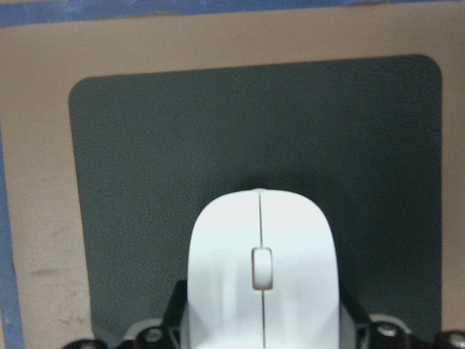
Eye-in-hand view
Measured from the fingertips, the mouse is 36 mm away.
